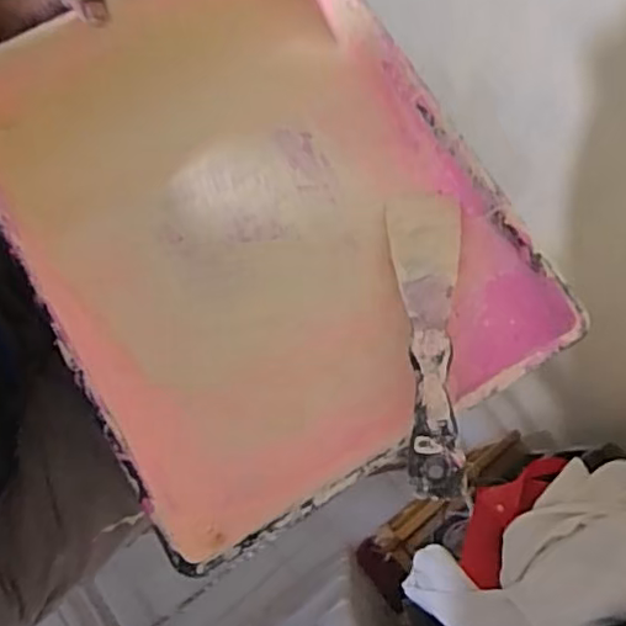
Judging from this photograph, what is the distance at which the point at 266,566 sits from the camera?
86.55 inches

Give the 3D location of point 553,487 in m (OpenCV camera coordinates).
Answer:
(0.327, 0.236, 0.941)

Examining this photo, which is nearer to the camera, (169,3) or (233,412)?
(233,412)

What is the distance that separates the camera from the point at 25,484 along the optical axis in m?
0.42

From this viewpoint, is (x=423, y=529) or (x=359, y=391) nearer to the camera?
(x=359, y=391)

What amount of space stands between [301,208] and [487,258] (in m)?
0.13

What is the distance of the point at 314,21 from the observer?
0.53m

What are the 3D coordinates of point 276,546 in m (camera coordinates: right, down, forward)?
(-0.115, 0.739, 2.223)

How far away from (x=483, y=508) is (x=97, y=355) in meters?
0.78

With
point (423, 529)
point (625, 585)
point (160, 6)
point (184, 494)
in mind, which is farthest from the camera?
point (423, 529)

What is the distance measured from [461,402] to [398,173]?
171 millimetres

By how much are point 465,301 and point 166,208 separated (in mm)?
209

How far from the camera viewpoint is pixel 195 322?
45.2 centimetres

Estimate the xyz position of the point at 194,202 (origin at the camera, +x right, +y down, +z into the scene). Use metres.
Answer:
(-0.081, -0.075, 0.476)

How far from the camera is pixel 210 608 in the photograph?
2200 mm

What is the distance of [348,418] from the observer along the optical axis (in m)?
0.43

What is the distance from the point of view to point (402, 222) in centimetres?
46.1

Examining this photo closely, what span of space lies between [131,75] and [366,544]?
1.82 meters

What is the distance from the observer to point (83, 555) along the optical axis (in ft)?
1.43

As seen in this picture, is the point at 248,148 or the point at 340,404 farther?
the point at 248,148

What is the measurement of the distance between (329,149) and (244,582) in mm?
1959

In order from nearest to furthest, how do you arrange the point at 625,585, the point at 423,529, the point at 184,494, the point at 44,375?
the point at 184,494 < the point at 44,375 < the point at 625,585 < the point at 423,529

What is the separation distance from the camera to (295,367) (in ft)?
1.46
